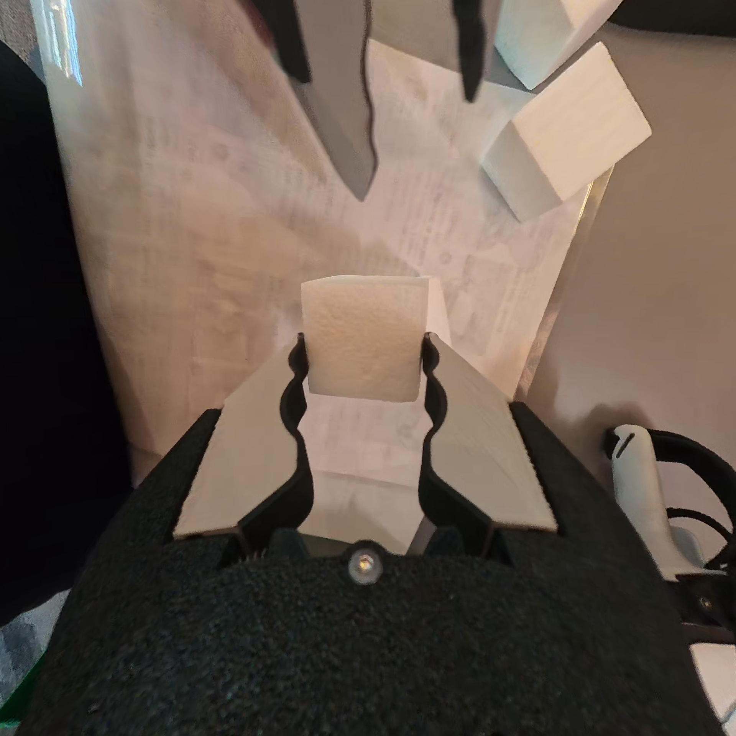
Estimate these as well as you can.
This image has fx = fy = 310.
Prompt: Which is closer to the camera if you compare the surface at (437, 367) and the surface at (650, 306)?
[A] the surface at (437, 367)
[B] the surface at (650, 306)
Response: A

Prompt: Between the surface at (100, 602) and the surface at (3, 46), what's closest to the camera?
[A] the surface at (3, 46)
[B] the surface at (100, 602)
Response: B

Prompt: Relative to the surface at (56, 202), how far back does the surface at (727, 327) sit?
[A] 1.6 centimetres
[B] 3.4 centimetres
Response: B

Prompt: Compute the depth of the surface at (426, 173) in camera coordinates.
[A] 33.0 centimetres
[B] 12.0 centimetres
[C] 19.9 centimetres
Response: C

